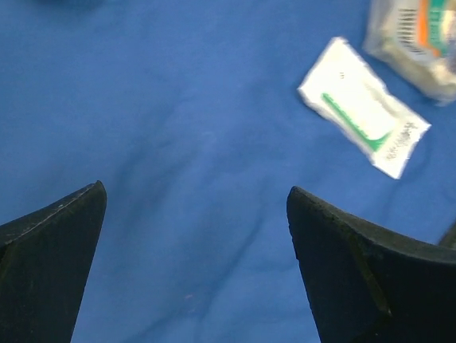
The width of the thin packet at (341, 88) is 52 mm.
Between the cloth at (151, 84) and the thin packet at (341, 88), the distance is 151 mm.
